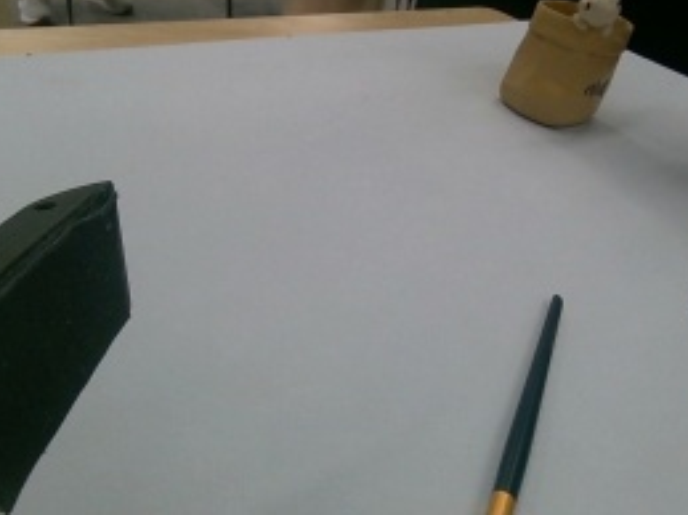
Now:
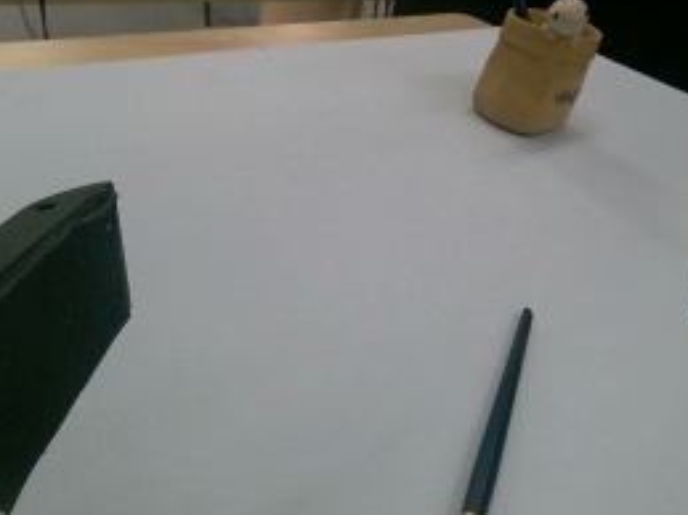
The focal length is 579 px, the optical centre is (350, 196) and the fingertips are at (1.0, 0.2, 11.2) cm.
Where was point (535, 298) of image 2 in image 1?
[563, 288]
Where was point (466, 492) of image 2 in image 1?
[495, 478]
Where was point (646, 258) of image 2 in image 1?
[676, 251]
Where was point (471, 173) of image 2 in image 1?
[498, 164]
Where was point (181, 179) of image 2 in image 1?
[204, 163]
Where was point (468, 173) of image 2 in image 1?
[496, 163]
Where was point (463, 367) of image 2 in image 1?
[492, 353]
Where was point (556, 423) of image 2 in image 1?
[586, 411]
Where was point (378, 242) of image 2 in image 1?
[404, 229]
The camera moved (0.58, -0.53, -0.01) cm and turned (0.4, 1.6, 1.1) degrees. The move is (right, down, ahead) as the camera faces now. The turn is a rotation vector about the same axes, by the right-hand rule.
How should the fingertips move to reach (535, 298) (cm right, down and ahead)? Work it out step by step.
In image 1: (563, 288)
Lens distortion: small
Corrected for the turn = (563, 288) rotated by (-0.4, -1.6, -1.1) degrees = (547, 287)
Disparity in x = 547 - 535 = 12 px
Pixels from centre = 547 - 350 = 197 px
Depth = (focal length * move right - pixels from centre * move ahead) / disparity = (579 * 0.58 - 197 * (-0.01)) / 12 = (335.82 - (-1.97)) / 12 = 337.79 / 12 = 28.1 cm
Right of the camera = (x - centre x) * depth / focal length = (535 - 350) * 28.1 / 579 = 9.0 cm
Down from the camera = (y - centre y) * depth / focal length = (298 - 196) * 28.1 / 579 = 5.0 cm
From the fingertips = (right, down, depth) - fingertips = (9.0, 5.0, 28.1) - (1.0, 0.2, 11.2) = (8.0, 4.8, 16.9) cm
Would the fingertips close on that exact spot? no
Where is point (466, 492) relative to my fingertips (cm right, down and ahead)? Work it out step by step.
In image 1: (495, 478)
Lens distortion: small
Corrected for the turn = (495, 478) rotated by (-0.4, -1.6, -1.1) degrees = (484, 478)
Disparity in x = 484 - 466 = 18 px
Pixels from centre = 484 - 350 = 134 px
Depth = (focal length * move right - pixels from centre * move ahead) / disparity = (579 * 0.58 - 134 * (-0.01)) / 18 = (335.82 - (-1.34)) / 18 = 337.16 / 18 = 18.7 cm
Right of the camera = (x - centre x) * depth / focal length = (466 - 350) * 18.7 / 579 = 3.7 cm
Down from the camera = (y - centre y) * depth / focal length = (492 - 196) * 18.7 / 579 = 9.6 cm
From the fingertips = (right, down, depth) - fingertips = (3.7, 9.6, 18.7) - (1.0, 0.2, 11.2) = (2.7, 9.4, 7.5) cm
Would the fingertips close on that exact spot? no
